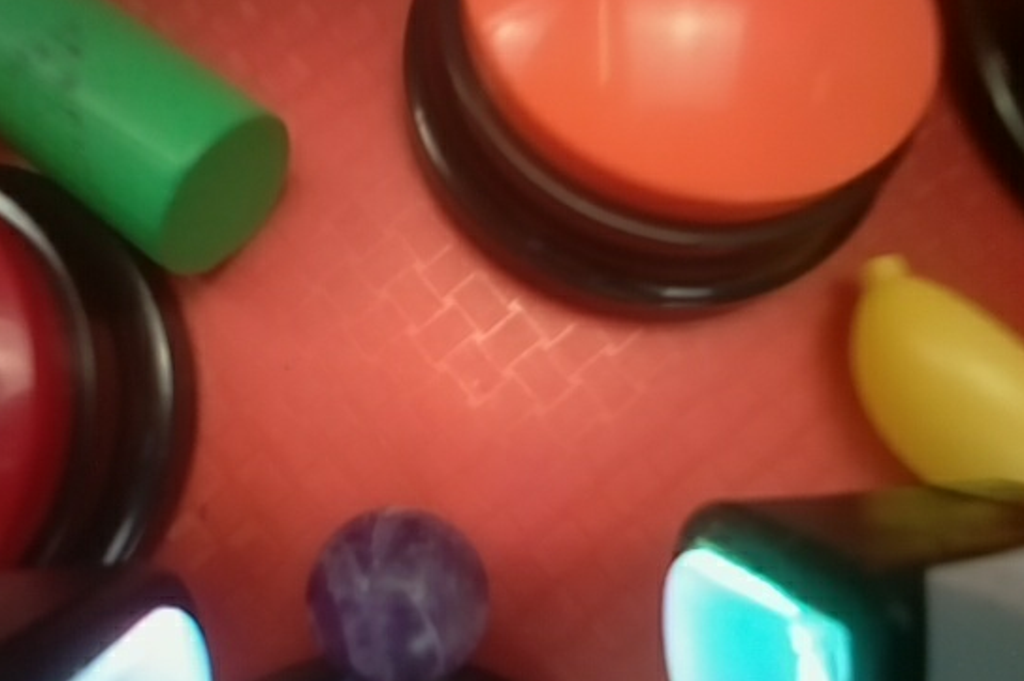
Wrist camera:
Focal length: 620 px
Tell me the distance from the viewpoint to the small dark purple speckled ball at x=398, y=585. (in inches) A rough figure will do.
3 inches
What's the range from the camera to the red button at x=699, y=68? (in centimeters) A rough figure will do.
8 centimeters
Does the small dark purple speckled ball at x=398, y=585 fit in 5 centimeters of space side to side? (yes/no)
Yes
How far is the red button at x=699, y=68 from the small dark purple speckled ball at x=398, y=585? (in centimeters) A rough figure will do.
8 centimeters
